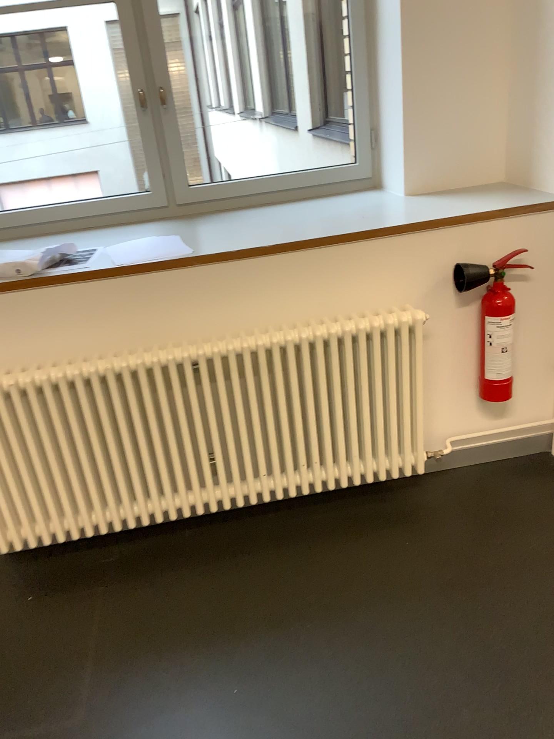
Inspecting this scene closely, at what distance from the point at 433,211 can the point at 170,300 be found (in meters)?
0.96

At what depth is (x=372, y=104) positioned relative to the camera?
8.23 feet

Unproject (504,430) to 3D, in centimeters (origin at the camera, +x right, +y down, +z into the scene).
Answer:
(87, 26, 233)

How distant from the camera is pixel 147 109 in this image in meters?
2.38

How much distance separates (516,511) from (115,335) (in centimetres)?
147

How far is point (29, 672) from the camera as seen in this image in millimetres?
1702

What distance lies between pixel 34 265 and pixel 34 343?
24 centimetres

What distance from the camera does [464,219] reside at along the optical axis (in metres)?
2.00

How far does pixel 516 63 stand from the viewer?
2.18 m

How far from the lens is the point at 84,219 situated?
254 cm

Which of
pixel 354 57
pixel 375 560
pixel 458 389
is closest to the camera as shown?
pixel 375 560

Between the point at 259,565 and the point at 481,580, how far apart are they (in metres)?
0.69

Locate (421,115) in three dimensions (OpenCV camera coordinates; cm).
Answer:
(55, -92, 229)

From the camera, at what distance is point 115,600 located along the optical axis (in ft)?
6.30

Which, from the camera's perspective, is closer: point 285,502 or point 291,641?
point 291,641

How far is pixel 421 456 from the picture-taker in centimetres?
216

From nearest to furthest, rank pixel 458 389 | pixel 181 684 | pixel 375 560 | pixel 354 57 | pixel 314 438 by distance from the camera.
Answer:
pixel 181 684, pixel 375 560, pixel 314 438, pixel 458 389, pixel 354 57

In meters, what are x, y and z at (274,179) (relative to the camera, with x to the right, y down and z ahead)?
(-0.01, -0.79, 2.64)

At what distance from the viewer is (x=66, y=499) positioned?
1991 millimetres

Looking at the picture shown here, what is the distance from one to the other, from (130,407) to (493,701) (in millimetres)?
1279

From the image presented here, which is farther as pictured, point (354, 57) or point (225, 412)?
point (354, 57)

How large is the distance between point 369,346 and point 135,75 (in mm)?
1385

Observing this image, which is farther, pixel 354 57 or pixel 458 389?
pixel 354 57
